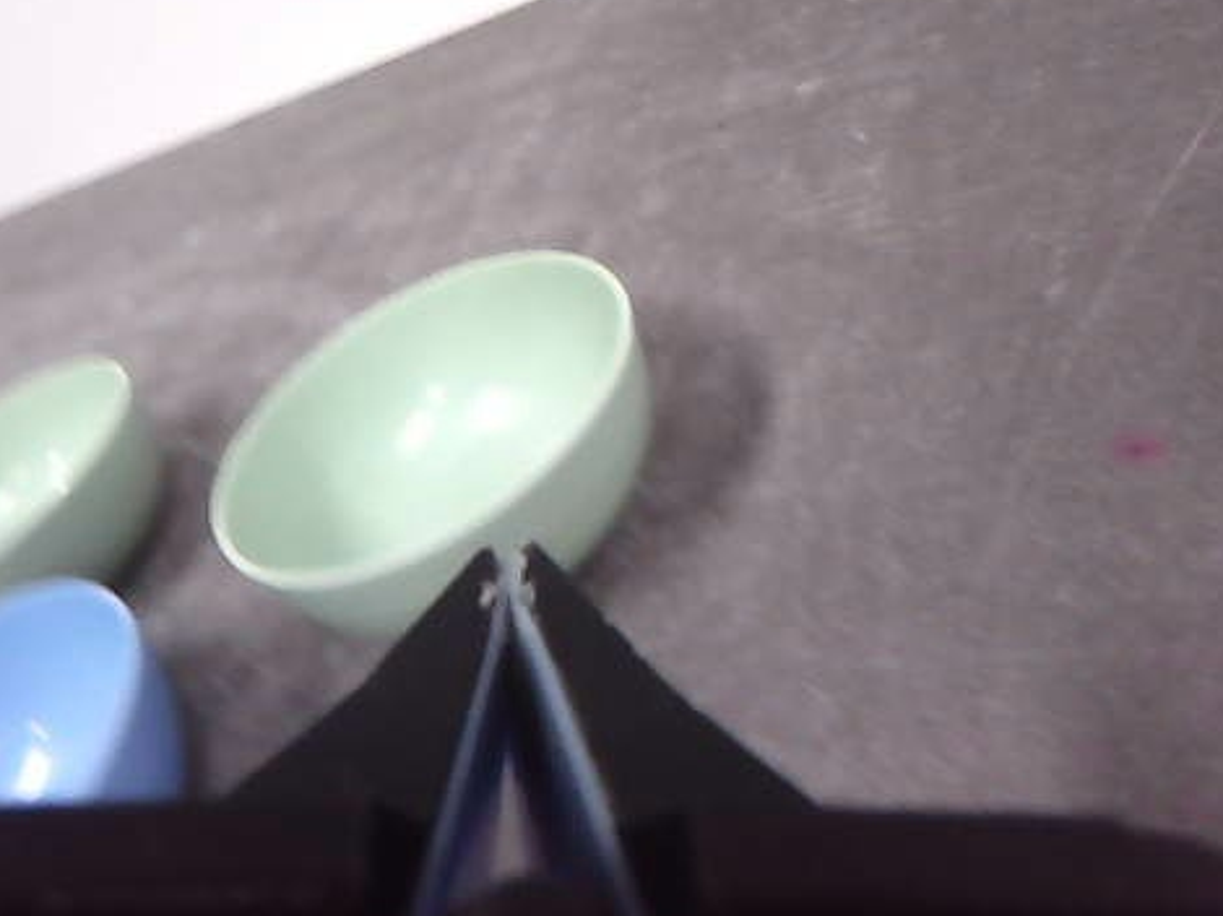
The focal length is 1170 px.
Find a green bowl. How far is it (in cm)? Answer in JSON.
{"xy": [469, 415], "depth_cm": 40.1}
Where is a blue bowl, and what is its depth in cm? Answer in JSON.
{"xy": [35, 701], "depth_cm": 36.7}
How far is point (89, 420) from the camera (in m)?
0.49
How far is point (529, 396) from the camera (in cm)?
38.9
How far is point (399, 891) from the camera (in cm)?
6.8
